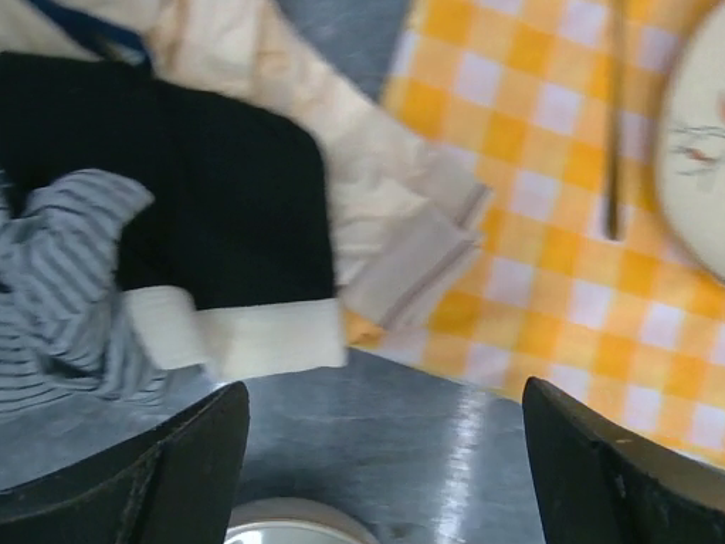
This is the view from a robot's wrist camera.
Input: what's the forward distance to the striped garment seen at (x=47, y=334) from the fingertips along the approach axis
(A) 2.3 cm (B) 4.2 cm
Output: B
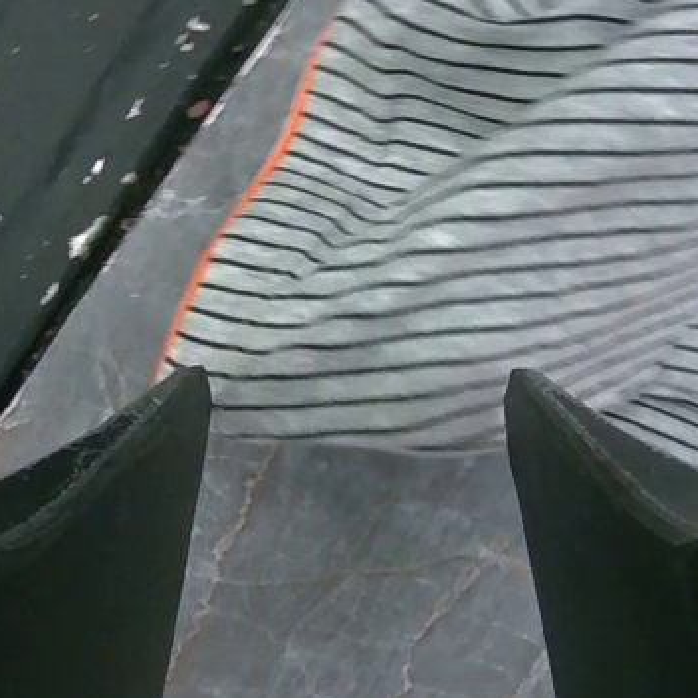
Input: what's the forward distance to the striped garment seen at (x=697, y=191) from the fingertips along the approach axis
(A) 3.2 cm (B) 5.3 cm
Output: B
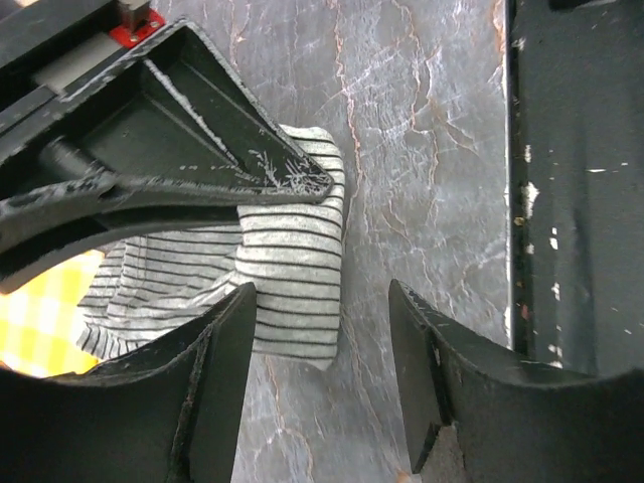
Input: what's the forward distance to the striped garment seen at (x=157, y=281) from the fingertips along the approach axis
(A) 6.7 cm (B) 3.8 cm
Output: B
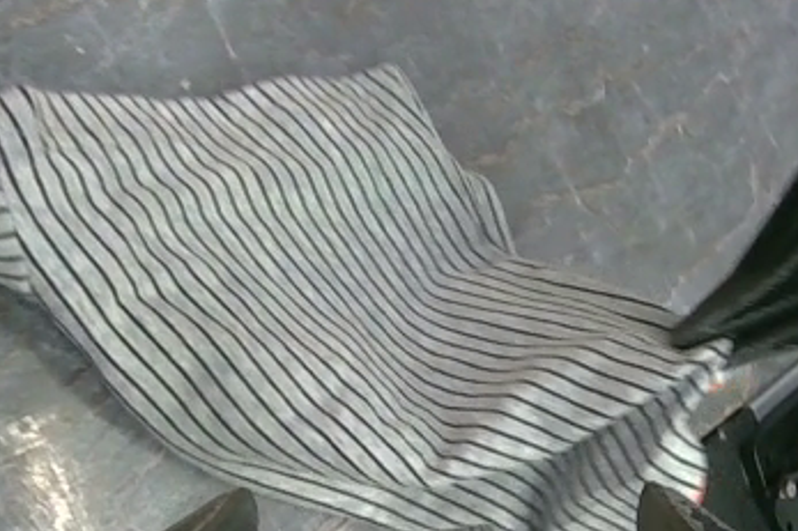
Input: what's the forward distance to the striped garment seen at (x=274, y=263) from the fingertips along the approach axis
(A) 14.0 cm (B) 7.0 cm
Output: A
